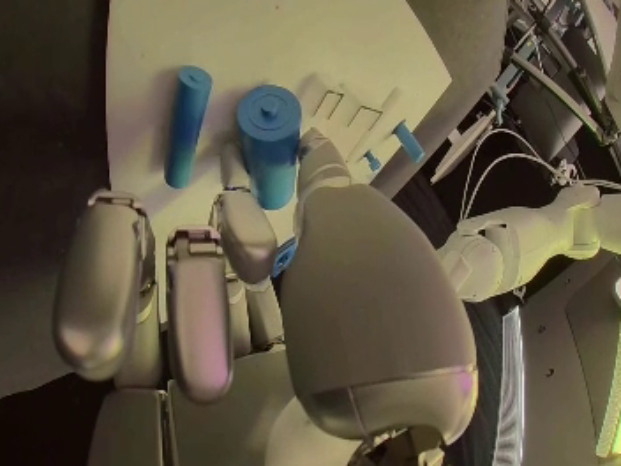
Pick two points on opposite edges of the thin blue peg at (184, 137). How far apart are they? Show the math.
Real size ≈ 5.0 cm
Edges: (177, 188), (196, 68)
Apparent size = sqrt((196 - 177)^2 + (188 - 68)^2) = 121 px
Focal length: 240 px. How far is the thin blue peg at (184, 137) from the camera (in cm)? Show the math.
Distance = focal length * real size / apparent size = 240 * 5.0 / 121 = 9.9 cm
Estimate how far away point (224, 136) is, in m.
0.131
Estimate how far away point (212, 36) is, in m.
0.084
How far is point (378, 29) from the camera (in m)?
0.134
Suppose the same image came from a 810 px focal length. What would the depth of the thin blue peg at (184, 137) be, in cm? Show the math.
Distance = focal length * real size / apparent size = 810 * 5.0 / 121 = 33.5 cm
